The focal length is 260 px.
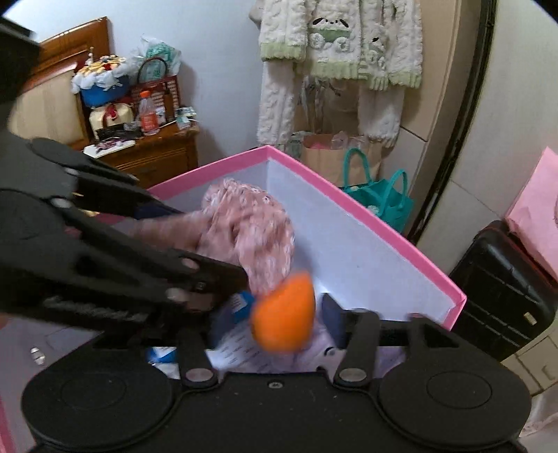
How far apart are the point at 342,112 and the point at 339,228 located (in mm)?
1108

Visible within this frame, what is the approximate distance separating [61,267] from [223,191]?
118 mm

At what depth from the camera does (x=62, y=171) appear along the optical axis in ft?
0.322

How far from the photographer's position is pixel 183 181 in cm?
19.3

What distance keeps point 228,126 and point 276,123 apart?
0.627 meters

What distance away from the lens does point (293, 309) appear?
0.134m

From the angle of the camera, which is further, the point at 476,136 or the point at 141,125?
the point at 141,125

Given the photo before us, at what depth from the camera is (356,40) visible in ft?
1.818

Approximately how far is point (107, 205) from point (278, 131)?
75.1 centimetres

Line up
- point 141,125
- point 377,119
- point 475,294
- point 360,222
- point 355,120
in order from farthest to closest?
point 355,120, point 377,119, point 141,125, point 475,294, point 360,222

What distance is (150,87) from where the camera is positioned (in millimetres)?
841

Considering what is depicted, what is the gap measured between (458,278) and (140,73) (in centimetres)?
135.5

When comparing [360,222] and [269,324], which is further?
[360,222]

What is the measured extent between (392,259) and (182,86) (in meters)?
1.254

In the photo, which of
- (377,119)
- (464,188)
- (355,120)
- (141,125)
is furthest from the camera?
(355,120)

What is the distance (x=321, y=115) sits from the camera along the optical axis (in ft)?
3.922

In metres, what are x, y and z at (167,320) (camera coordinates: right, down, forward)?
(-0.038, 0.028, 0.085)

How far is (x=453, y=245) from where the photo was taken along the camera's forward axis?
2.606ft

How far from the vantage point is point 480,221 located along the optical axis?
2.196 ft

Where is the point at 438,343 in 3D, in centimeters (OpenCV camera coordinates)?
(5.4, 3.4, 6.9)

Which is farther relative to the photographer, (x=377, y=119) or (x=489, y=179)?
(x=377, y=119)

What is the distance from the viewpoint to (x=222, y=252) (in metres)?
0.144

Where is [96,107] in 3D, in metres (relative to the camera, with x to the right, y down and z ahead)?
(-0.702, -0.528, 0.743)
